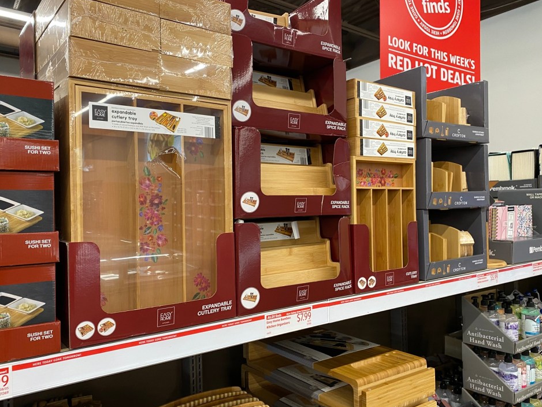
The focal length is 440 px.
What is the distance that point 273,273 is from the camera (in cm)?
135

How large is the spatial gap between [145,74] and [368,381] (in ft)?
3.59

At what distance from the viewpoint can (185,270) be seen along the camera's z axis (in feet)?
3.61

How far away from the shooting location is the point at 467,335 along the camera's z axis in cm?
214

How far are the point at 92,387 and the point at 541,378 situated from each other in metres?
2.05

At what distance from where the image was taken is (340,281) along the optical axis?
53.8 inches

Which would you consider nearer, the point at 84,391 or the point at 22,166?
the point at 22,166

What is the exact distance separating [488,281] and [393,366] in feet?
2.23

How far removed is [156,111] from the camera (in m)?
1.04

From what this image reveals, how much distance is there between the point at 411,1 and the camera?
87.4 inches

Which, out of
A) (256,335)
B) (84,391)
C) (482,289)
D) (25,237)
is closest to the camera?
(25,237)

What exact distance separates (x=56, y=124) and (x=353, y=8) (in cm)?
520

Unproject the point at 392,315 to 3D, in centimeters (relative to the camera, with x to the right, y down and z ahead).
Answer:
(67, 62, 241)

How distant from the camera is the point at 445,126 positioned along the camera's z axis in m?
1.74

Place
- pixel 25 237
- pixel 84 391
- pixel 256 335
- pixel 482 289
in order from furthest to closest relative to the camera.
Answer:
1. pixel 482 289
2. pixel 84 391
3. pixel 256 335
4. pixel 25 237

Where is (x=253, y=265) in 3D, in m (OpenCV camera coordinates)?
(-0.05, 0.16, 1.17)

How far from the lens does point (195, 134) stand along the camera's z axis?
1.10 meters

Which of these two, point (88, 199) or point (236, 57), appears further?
point (236, 57)

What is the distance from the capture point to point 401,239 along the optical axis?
1.62m

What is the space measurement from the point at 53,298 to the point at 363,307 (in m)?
0.90

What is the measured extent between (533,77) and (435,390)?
12.8ft

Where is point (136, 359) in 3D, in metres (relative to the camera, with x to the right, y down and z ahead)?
(-0.30, 0.34, 0.96)

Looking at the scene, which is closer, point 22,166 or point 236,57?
point 22,166
